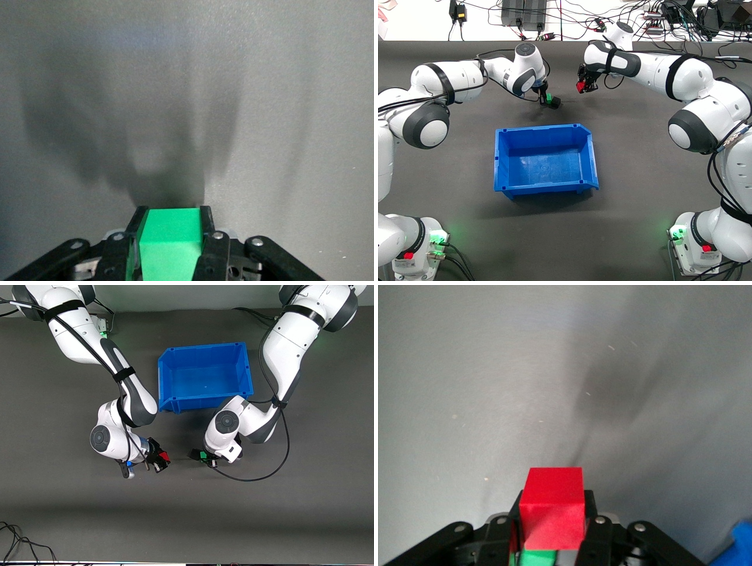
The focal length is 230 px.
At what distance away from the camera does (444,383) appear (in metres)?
0.21

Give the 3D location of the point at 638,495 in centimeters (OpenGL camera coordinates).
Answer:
(8.1, -7.8, -25.2)

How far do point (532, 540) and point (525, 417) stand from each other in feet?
0.39

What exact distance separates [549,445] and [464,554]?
13.6 cm

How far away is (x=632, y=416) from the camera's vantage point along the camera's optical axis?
8.07 inches

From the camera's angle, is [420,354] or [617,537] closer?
[617,537]

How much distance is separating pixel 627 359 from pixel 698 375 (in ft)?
0.19

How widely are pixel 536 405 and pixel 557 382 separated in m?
0.03

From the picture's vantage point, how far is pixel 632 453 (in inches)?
8.86

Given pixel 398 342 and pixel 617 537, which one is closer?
pixel 617 537

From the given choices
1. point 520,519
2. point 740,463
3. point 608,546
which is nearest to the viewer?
point 608,546

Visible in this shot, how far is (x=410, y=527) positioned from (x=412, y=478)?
101 millimetres

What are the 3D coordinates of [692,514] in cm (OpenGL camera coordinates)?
(14.4, -10.1, -25.7)

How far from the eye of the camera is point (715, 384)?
0.604 ft

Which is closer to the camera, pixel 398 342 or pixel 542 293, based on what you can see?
pixel 542 293

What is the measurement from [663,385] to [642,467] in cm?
8.7

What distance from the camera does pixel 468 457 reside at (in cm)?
24.7

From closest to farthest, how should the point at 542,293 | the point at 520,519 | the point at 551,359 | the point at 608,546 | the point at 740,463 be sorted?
the point at 608,546 → the point at 520,519 → the point at 542,293 → the point at 551,359 → the point at 740,463

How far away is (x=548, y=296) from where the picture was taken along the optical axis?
165 mm

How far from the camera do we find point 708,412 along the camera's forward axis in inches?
7.74

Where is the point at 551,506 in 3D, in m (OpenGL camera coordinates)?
(-0.008, -0.042, -0.119)

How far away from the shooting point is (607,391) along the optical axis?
19.6 centimetres

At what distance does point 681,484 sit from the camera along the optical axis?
238 millimetres
